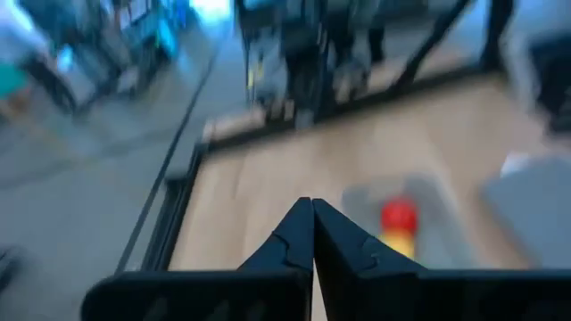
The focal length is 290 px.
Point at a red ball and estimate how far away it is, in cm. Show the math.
Pixel: (399, 210)
Opposite edges: (381, 215), (417, 215)
Apparent size = 417 - 381 = 36 px
Physical size ≈ 5.0 cm
Distance from the camera = focal length × physical size / apparent size = 290 × 5.0 / 36 = 40.3 cm
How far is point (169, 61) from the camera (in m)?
4.62
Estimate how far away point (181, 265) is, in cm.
54.8
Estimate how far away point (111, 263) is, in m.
1.85
